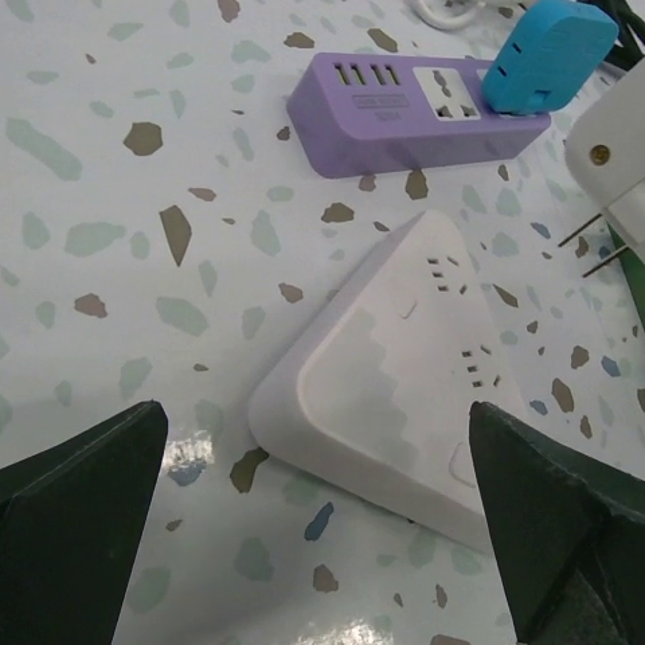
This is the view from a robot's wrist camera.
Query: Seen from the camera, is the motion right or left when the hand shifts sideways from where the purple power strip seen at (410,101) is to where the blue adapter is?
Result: right
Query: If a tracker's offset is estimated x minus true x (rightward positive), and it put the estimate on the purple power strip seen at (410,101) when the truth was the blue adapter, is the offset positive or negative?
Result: negative
